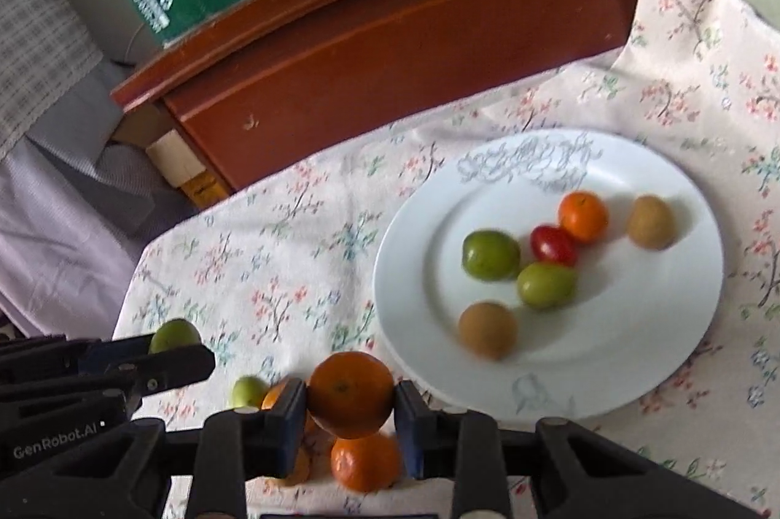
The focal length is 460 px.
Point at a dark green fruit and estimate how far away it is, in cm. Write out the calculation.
Position in the image: (490, 254)
Opposite edges: (490, 282), (492, 230)
Apparent size = sqrt((492 - 490)**2 + (282 - 230)**2) = 52 px
Physical size ~ 2.7 cm
Distance = focal length * physical size / apparent size = 460 * 2.7 / 52 = 23.9 cm
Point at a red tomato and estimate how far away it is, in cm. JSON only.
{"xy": [553, 245], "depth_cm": 22.2}
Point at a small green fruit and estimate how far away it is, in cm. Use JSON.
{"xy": [249, 392], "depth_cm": 25.7}
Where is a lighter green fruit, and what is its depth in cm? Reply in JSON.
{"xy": [545, 284], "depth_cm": 20.8}
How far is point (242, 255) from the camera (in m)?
0.387
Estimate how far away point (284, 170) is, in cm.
41.6
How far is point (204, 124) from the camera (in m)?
0.377
